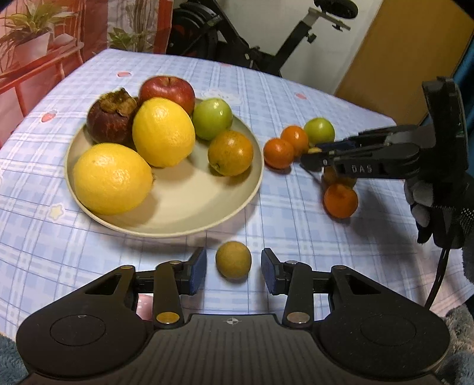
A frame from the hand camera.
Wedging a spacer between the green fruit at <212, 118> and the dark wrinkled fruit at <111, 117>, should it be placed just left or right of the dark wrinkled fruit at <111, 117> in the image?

Right

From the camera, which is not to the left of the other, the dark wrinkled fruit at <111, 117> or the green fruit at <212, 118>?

The green fruit

